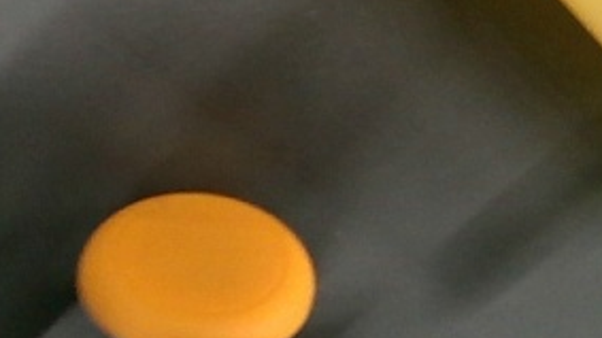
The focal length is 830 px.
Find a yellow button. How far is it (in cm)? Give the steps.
Location: (188, 277)
Edge pixels: (79, 278), (313, 278)
Size in the image = 313 − 79 = 234 px
Physical size ≈ 4.0 cm
Distance from the camera = focal length × physical size ÷ size in the image = 830 × 4.0 ÷ 234 = 14.2 cm
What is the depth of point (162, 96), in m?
0.144
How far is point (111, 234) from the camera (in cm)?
14.4
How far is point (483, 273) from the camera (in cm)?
17.3
